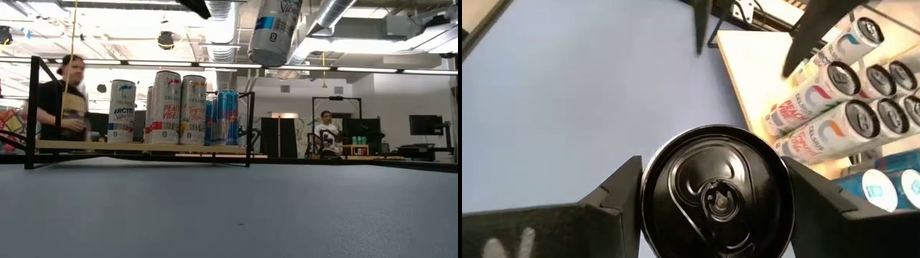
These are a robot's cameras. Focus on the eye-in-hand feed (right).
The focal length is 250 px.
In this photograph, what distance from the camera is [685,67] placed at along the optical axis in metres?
0.491

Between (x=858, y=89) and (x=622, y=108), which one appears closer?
(x=858, y=89)

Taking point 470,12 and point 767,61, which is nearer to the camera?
point 470,12

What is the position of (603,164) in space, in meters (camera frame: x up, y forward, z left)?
(-0.053, 0.367, 0.128)

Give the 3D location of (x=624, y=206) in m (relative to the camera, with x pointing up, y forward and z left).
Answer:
(-0.021, 0.069, 0.018)

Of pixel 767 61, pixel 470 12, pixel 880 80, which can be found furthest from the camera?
pixel 767 61

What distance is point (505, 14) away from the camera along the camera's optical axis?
16.07 inches

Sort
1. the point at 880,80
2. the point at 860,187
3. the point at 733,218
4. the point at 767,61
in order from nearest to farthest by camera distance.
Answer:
1. the point at 733,218
2. the point at 860,187
3. the point at 880,80
4. the point at 767,61

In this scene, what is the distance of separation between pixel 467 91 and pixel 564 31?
6.72 inches

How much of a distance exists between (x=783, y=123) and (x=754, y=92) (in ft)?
0.314

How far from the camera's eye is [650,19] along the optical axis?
0.508 meters

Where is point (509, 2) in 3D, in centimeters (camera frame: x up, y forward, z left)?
(21.3, 41.9, 30.7)

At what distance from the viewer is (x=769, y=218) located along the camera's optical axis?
92 millimetres

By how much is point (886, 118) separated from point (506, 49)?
55.8cm

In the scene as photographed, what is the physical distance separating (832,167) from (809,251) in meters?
0.422

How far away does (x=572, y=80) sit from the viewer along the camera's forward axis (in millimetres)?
402

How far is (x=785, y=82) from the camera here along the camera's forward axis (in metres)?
0.511

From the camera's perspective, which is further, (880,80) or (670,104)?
(670,104)

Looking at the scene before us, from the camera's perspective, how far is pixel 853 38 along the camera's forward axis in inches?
15.84

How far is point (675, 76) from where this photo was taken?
47.4 cm

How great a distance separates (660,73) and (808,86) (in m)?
0.255

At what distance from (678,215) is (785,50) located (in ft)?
1.797

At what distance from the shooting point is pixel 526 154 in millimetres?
338
